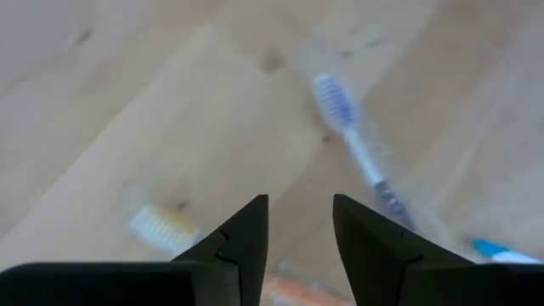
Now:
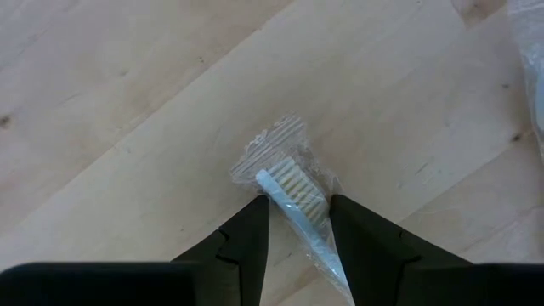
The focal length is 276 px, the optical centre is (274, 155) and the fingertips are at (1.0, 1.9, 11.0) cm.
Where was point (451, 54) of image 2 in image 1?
[263, 94]
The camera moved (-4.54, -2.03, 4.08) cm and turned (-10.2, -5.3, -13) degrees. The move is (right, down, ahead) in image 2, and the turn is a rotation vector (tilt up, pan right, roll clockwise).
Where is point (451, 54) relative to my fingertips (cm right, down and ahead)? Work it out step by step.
In image 1: (263, 94)
Lens distortion: small
With the camera's turn undone = (263, 94) rotated by (10.2, 5.3, 13) degrees = (309, 42)
Shift in x = 309 - 451 = -142 px
Pixels from centre = 309 - 274 = 35 px
Depth = (focal length · move right - pixels from centre · move ahead) / shift = (276 · (-4.54) - 35 · 4.08) / (-142) = (-1253.04 - 142.8) / (-142) = -1395.84 / (-142) = 9.8 cm
Right of the camera = (x - centre x) · depth / focal length = (451 - 274) · 9.8 / 276 = 6.3 cm
Down from the camera = (y - centre y) · depth / focal length = (54 - 155) · 9.8 / 276 = -3.6 cm
From the fingertips = (right, down, depth) - fingertips = (6.3, -3.6, 9.8) - (1.0, 1.9, 11.0) = (5.3, -5.5, -1.2) cm
Would the fingertips close on that exact spot? no
